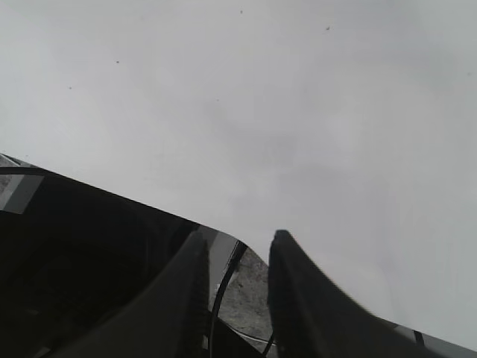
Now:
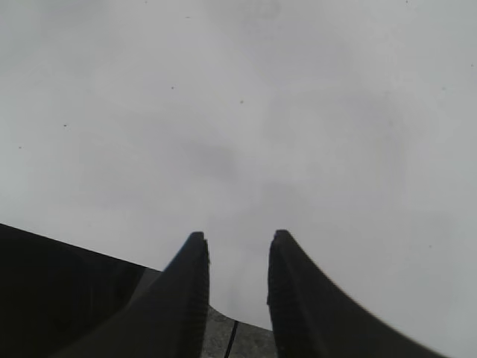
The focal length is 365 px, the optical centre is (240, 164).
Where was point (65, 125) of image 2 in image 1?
[116, 61]
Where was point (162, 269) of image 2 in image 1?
[221, 229]
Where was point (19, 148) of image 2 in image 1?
[68, 88]
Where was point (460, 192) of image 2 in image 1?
out of view
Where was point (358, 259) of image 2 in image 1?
[458, 230]
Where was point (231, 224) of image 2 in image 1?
[302, 183]
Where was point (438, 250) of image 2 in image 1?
out of view
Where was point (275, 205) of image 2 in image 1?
[358, 162]
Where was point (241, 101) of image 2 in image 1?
[327, 27]
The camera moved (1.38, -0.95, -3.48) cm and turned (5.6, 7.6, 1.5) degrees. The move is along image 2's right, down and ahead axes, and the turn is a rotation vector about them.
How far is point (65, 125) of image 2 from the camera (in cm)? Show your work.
In image 1: (116, 61)
Lens distortion: small
Corrected for the turn = (116, 61) rotated by (-5.6, -7.6, -1.5) degrees = (60, 98)
Shift in y = 98 − 125 = -27 px
Pixels from centre = 98 − 164 = -66 px
Depth = (focal length × move down − pixels from centre × move ahead) ÷ shift = (365 × (-0.95) − (-66) × (-3.48)) ÷ (-27) = (-346.75 − 229.68) ÷ (-27) = -576.43 ÷ (-27) = 21.3 cm
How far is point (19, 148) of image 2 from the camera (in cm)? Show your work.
In image 1: (68, 88)
Lens distortion: small
Corrected for the turn = (68, 88) rotated by (-5.6, -7.6, -1.5) degrees = (6, 126)
Shift in y = 126 − 148 = -22 px
Pixels from centre = 126 − 164 = -38 px
Depth = (focal length × move down − pixels from centre × move ahead) ÷ shift = (365 × (-0.95) − (-38) × (-3.48)) ÷ (-22) = (-346.75 − 132.24) ÷ (-22) = -478.99 ÷ (-22) = 21.8 cm
